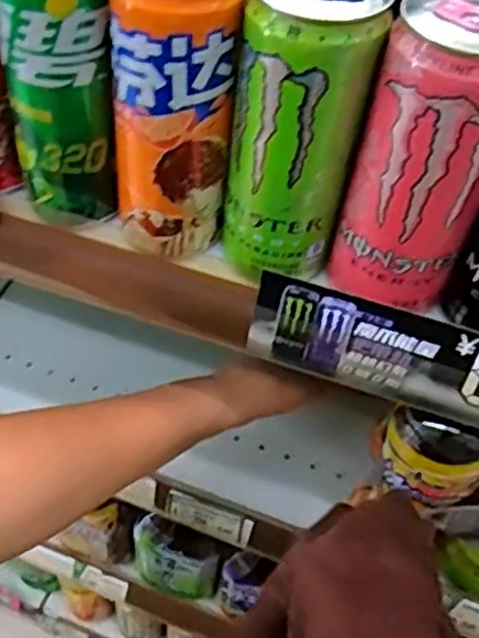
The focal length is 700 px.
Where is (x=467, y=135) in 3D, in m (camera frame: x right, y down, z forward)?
(0.084, -0.068, 0.262)

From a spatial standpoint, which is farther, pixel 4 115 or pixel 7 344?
pixel 7 344

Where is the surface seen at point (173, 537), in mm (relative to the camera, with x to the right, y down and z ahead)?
(-70, 226, 739)

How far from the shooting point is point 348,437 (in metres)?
0.610

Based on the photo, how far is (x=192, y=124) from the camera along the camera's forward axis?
29.9 cm

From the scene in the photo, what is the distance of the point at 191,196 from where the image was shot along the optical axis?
0.332m

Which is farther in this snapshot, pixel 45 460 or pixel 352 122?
pixel 45 460

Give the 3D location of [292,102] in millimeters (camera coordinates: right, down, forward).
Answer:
(21, -86, 273)

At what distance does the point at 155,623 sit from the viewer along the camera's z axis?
3.900 ft

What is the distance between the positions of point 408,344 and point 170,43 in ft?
0.580

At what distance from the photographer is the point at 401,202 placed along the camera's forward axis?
29.2 cm

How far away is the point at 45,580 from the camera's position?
118.5cm

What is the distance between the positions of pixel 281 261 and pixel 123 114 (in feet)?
0.343

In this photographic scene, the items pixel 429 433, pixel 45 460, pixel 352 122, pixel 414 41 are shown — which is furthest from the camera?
pixel 429 433

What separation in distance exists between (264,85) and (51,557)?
0.742m

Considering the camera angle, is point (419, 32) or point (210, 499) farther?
point (210, 499)

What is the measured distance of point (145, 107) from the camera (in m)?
0.293

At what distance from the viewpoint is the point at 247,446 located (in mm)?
619

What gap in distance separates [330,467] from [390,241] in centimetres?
34.1

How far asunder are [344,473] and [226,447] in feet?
0.332

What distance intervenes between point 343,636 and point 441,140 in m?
0.232

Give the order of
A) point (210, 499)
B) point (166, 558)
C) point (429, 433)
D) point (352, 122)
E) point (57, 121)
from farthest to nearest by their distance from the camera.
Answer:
point (166, 558)
point (210, 499)
point (429, 433)
point (57, 121)
point (352, 122)

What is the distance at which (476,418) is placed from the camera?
0.359 m
